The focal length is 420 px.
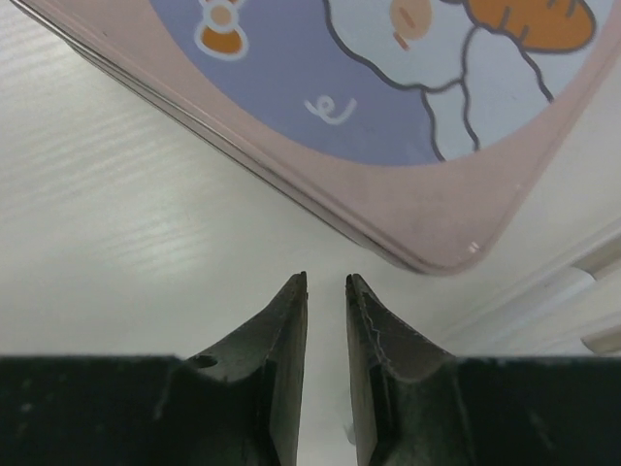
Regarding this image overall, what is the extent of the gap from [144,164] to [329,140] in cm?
9.3

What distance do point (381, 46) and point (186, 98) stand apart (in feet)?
0.202

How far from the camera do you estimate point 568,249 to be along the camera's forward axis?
0.229 m

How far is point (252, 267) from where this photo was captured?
19.7cm

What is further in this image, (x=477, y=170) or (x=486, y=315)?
(x=486, y=315)

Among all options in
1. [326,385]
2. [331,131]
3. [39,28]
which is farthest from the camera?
[326,385]

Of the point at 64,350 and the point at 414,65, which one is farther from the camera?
the point at 64,350

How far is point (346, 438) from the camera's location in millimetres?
219

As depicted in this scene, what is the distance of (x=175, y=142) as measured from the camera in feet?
0.600

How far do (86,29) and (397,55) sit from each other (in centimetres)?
8.9

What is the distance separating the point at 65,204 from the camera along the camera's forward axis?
0.587 feet

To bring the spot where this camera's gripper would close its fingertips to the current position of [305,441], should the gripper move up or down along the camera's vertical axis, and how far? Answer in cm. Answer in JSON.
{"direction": "down", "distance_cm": 9.0}

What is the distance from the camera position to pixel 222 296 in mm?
196

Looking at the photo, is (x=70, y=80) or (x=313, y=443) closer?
(x=70, y=80)

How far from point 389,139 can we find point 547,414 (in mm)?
111

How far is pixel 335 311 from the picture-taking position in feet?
0.682

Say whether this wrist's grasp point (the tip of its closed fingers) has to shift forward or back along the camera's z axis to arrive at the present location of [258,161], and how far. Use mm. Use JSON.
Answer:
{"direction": "back", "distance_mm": 22}

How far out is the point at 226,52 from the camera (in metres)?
0.122

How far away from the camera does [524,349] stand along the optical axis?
0.233m

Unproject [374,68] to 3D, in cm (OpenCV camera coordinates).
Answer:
(2.0, -5.1, 13.0)

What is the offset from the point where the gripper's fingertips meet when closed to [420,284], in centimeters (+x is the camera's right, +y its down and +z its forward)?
(5.2, 1.0, 6.5)

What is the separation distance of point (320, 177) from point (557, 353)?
199 mm

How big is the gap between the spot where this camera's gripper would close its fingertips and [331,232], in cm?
5.6

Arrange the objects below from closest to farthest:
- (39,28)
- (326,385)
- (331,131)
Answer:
(331,131) < (39,28) < (326,385)

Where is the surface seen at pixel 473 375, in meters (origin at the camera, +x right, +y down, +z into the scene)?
(0.013, 0.011, 0.033)

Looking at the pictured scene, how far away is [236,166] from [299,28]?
0.077 metres

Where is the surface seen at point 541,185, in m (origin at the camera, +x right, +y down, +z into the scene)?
(0.125, -0.025, 0.220)
